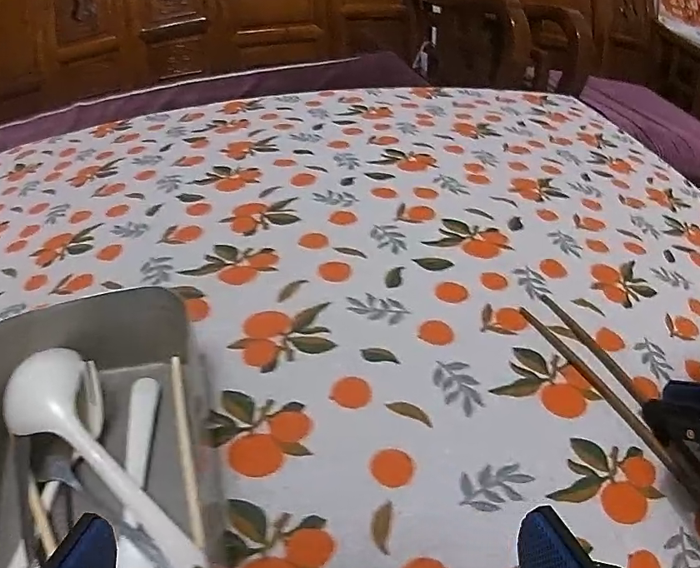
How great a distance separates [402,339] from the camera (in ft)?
0.96

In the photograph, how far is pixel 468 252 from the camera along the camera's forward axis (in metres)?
0.36

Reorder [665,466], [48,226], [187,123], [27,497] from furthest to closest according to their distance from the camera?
[187,123] → [48,226] → [665,466] → [27,497]

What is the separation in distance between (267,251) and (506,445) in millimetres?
211

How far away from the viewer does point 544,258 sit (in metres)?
0.36

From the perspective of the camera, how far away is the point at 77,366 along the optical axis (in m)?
0.23

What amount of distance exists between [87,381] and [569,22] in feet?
2.93

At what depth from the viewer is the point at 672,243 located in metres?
0.40

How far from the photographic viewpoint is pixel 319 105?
60.9 centimetres

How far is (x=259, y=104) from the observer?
0.62 metres

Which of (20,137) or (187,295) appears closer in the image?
(187,295)

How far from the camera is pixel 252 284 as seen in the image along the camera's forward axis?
12.99 inches

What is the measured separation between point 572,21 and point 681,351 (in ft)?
2.28

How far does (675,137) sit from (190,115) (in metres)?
0.93

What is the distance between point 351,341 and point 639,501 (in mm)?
181

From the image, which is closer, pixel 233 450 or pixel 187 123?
pixel 233 450

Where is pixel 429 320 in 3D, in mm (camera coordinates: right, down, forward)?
(48, 21, 306)

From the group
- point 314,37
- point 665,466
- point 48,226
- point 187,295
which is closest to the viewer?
point 665,466

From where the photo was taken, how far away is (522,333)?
300 millimetres

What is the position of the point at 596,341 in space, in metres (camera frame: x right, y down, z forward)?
(0.156, 0.031, 0.297)

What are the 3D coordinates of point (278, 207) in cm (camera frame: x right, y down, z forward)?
(-5.6, -6.2, 40.7)

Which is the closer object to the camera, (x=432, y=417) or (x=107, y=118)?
(x=432, y=417)

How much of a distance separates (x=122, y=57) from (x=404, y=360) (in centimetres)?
117.2
